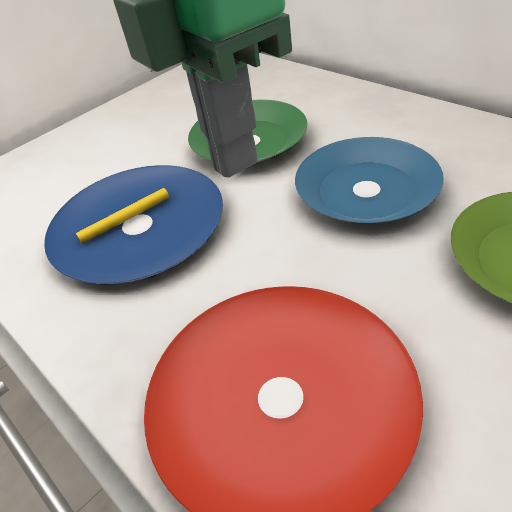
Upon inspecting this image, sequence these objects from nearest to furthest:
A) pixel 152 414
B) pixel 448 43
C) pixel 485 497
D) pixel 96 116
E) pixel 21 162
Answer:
pixel 485 497
pixel 152 414
pixel 448 43
pixel 21 162
pixel 96 116

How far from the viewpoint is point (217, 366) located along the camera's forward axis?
0.643 m

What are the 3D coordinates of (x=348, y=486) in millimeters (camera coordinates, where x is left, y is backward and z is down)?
(-96, -508, 240)

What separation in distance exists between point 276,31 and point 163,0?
60mm

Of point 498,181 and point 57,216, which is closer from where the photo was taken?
point 498,181

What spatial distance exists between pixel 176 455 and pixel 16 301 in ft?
1.343

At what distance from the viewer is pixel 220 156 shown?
330 mm

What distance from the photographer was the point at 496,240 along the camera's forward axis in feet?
2.430

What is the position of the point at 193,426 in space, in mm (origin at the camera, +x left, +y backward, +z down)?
(75, -585, 205)

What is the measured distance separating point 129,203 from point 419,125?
608mm

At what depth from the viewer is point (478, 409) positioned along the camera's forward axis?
56.1cm

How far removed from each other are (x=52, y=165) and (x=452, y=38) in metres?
0.897

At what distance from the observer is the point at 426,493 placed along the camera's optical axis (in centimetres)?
50.5

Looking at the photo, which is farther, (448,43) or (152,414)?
(448,43)

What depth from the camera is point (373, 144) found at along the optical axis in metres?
0.929

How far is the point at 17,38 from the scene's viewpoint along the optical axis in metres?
1.120

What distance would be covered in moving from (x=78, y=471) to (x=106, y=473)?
0.790 metres

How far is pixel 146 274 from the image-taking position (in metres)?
0.766

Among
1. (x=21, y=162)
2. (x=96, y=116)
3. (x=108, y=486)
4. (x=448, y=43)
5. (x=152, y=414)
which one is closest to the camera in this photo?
(x=152, y=414)

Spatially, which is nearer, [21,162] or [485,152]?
[485,152]

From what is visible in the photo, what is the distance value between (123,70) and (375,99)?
0.696 metres

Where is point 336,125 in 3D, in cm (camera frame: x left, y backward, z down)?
(-17.3, -104.8, -28.1)

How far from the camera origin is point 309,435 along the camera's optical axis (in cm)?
56.2
